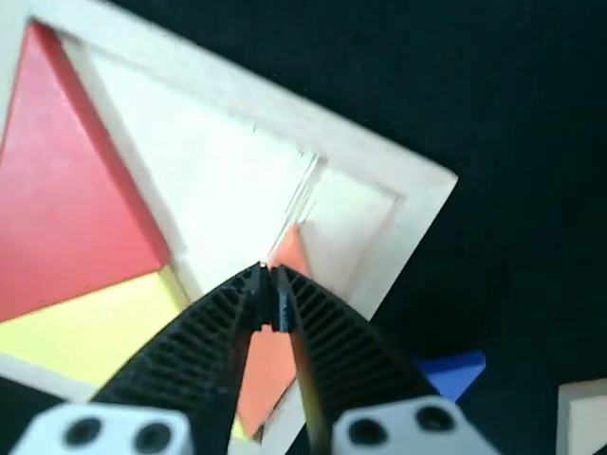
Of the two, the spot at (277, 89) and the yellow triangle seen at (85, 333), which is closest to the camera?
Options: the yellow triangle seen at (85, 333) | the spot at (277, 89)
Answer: the spot at (277, 89)
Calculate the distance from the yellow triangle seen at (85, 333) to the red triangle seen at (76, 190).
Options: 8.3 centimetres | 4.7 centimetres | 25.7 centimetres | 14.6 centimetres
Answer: 4.7 centimetres
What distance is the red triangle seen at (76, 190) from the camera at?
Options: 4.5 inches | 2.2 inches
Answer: 4.5 inches
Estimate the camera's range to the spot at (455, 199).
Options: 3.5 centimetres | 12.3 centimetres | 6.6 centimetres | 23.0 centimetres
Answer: 12.3 centimetres
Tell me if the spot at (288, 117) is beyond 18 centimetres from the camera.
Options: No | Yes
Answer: No
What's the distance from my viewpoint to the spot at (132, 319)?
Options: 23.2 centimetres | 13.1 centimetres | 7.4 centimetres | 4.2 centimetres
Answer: 13.1 centimetres
